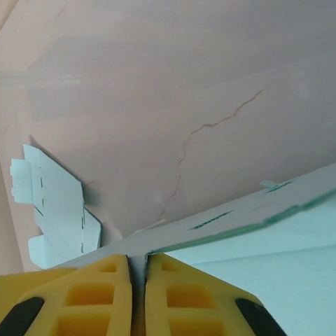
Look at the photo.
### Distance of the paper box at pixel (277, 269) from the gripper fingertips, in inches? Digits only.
4.9

